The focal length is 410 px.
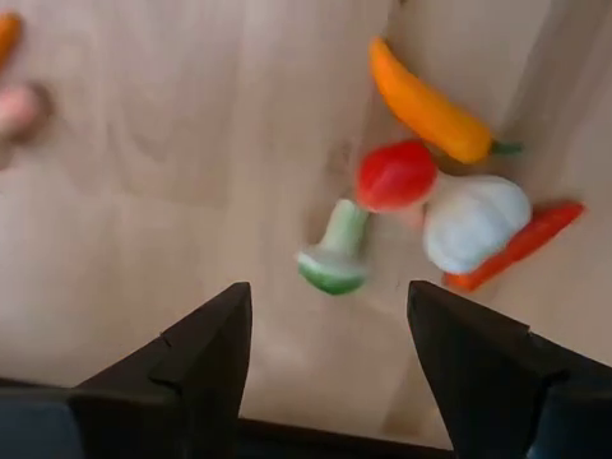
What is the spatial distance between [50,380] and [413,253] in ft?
0.676

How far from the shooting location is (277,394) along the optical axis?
8.53 inches

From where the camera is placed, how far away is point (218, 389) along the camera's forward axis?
0.261ft

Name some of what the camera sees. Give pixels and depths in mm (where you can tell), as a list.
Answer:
- orange pepper (427,114): 135 mm
- carrot (517,249)
- tomato (395,175): 134 mm
- garlic bulb (474,219): 134 mm
- green-stemmed mushroom (338,255): 154 mm

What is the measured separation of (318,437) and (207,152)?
168 mm

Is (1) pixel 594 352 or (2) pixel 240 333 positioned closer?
(2) pixel 240 333

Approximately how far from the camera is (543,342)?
0.072 m

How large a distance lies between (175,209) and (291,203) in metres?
0.048

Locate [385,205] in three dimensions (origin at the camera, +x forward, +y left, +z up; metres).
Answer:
(0.138, -0.026, 0.008)

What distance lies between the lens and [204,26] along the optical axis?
0.439ft

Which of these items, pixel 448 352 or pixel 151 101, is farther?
pixel 151 101

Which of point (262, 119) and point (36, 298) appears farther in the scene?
point (36, 298)

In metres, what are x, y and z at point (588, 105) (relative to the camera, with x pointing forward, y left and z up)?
(0.141, -0.094, 0.042)

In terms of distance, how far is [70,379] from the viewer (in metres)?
0.219

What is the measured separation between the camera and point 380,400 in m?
0.216

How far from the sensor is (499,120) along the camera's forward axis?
0.145 metres

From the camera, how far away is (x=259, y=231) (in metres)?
0.170

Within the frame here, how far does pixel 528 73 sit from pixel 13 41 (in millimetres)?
173
